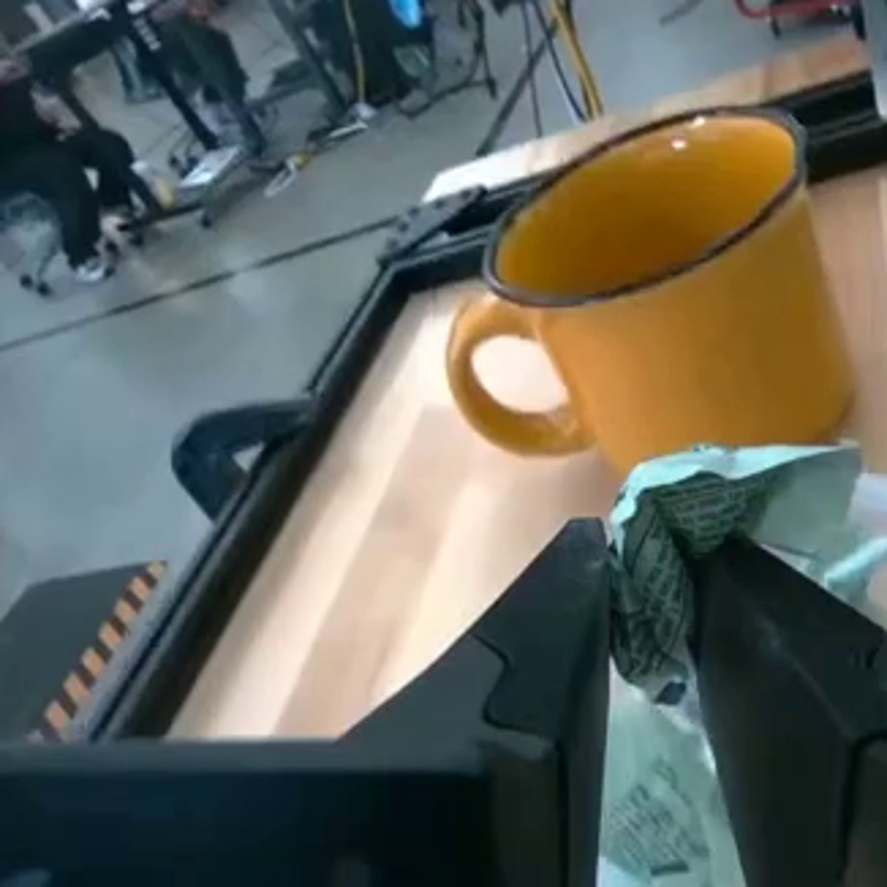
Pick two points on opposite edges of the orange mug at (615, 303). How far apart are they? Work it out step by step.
Real size ≈ 12.8 cm
Edges: (449, 337), (820, 263)
Apparent size = √((820 − 449)² + (337 − 263)²) = 378 px
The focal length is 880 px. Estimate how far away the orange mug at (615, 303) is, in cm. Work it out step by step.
Distance from the camera = focal length × real size ÷ apparent size = 880 × 12.8 ÷ 378 = 29.8 cm
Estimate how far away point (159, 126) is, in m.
4.152
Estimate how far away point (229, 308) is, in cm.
317.9
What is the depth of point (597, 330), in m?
0.258
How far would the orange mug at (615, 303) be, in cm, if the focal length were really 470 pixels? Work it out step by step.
Distance from the camera = focal length × real size ÷ apparent size = 470 × 12.8 ÷ 378 = 15.9 cm
